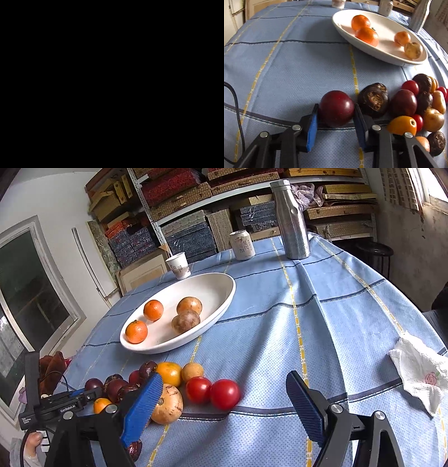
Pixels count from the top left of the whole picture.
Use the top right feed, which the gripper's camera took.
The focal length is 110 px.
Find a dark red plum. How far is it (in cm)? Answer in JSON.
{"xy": [336, 108], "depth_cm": 10.0}
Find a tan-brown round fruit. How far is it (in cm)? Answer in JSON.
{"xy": [414, 50], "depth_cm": 18.5}
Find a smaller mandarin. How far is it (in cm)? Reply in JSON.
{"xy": [402, 38], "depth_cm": 20.9}
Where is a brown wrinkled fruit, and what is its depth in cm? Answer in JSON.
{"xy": [373, 99], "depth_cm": 12.2}
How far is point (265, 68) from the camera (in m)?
0.16
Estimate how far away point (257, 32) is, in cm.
22.6
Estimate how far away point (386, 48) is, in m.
0.22
